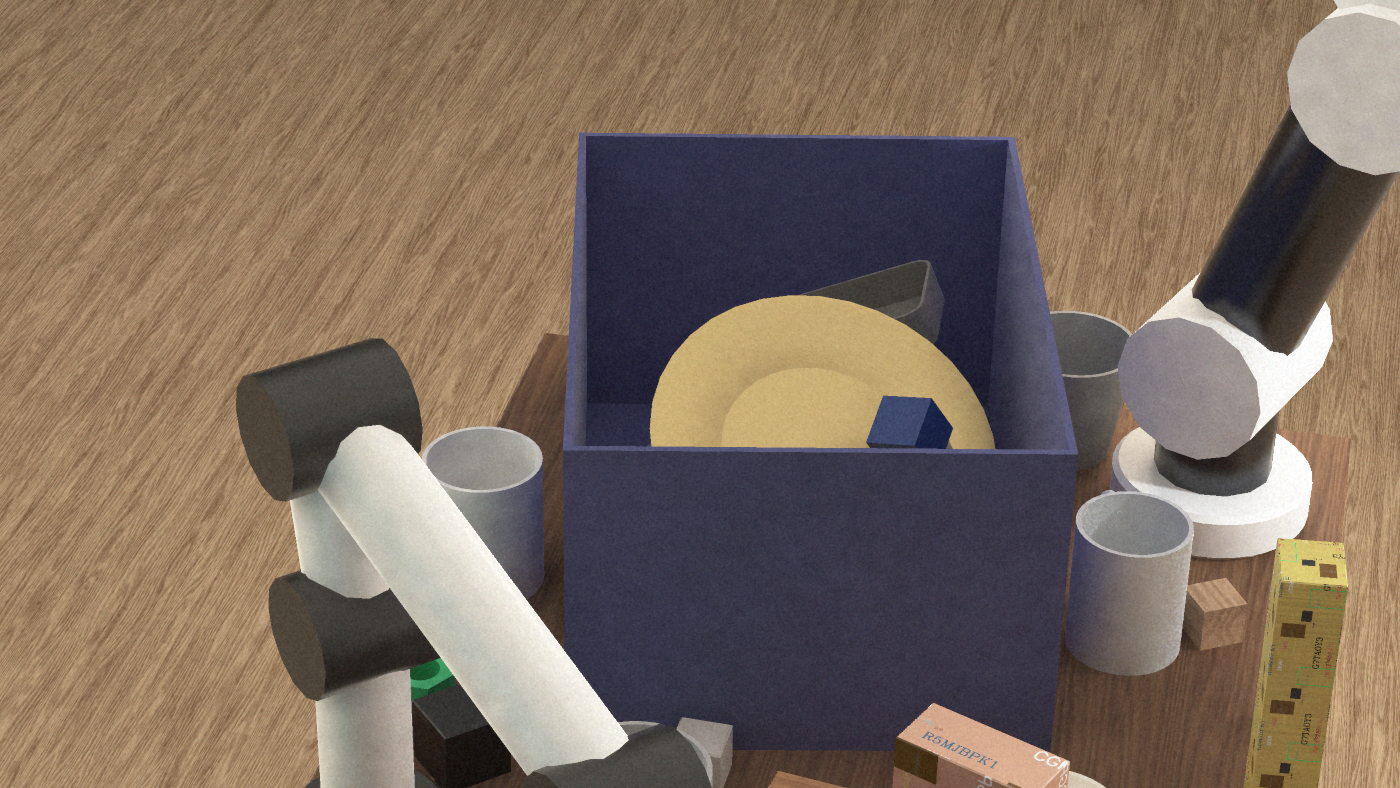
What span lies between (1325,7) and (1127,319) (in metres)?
0.92

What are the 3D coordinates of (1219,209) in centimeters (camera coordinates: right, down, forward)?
(62.5, -22.2, 382.6)

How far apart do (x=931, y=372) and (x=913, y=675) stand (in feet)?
0.77

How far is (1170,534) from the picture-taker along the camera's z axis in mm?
2047

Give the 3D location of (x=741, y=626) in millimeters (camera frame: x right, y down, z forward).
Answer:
(25, 140, 1914)

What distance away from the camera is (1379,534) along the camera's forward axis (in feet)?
10.64

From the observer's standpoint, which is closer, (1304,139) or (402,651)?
(402,651)

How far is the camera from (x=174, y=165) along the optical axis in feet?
12.73

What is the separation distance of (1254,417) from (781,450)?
38.8cm

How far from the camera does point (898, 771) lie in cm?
172.9

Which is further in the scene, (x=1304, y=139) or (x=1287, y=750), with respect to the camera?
(x=1304, y=139)

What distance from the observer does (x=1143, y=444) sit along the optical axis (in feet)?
7.22

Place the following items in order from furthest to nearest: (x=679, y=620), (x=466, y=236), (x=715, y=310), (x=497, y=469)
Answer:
(x=466, y=236), (x=715, y=310), (x=497, y=469), (x=679, y=620)

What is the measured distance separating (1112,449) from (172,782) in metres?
1.03

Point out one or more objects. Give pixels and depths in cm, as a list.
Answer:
- mug (1128, 582): 199.7 cm
- block (909, 424): 199.2 cm

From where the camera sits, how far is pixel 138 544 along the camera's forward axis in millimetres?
3195

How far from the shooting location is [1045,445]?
1.97 metres

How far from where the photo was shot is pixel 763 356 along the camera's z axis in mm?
2063
